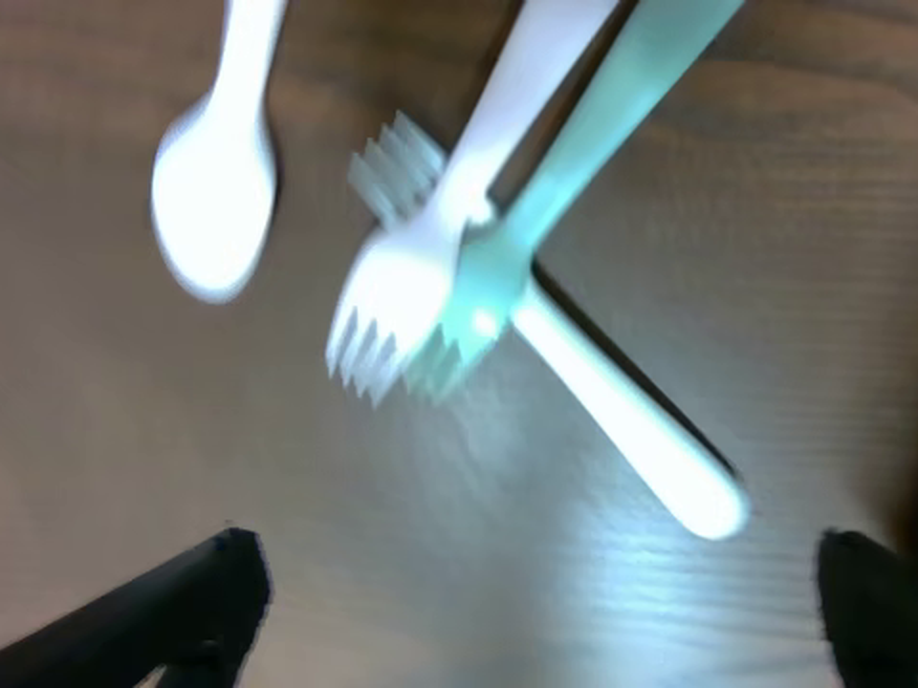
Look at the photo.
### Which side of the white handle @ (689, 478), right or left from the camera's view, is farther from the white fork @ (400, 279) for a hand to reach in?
Right

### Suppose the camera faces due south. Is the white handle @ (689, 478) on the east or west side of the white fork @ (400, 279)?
West

